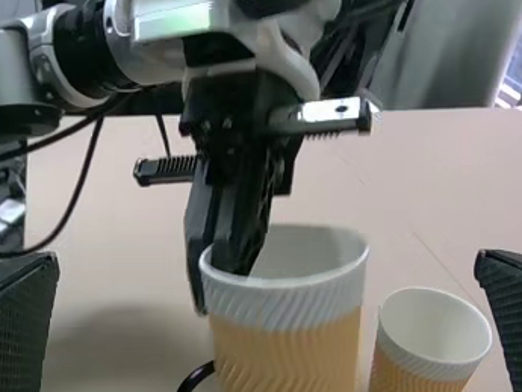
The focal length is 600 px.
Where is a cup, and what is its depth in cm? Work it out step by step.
Pixel: (433, 341)
Endpoints: (377, 334), (461, 387)
Span in pixels = sqrt((461 - 377)^2 + (387 - 334)^2) = 99 px
Real span: about 6.1 cm
Depth = focal length * real span / span in pixels = 600 * 6.1 / 99 = 37.0 cm
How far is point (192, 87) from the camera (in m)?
0.28
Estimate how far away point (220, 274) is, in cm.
23.7
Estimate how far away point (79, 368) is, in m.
0.44
